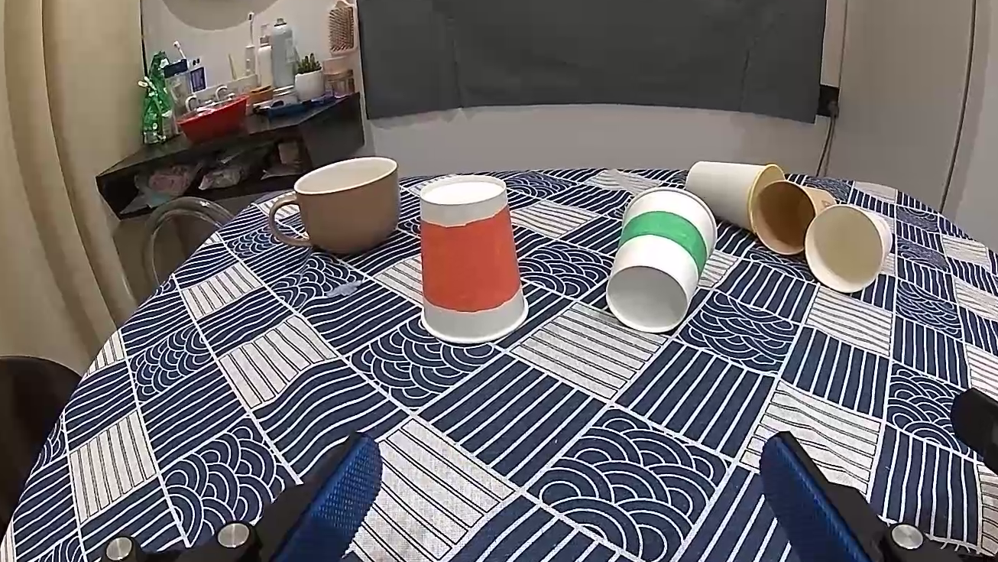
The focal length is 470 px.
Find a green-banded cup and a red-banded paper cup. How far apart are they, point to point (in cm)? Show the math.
Green-banded cup: at (660, 266), depth ≈ 27.9 cm
Red-banded paper cup: at (469, 266), depth ≈ 27.5 cm
Offset in the image plane ≈ 11.4 cm
Depth offset = 27.9 - 27.5 = 0.4 cm
Total distance = √(offset in the image plane² + depth offset²) = √(11.4² + 0.4²) = 11.4 cm
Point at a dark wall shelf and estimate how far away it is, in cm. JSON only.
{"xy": [233, 143], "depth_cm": 73.6}
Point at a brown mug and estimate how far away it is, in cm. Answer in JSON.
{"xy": [343, 203], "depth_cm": 35.7}
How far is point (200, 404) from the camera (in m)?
0.228
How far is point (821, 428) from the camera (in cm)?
23.2
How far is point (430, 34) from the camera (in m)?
0.912
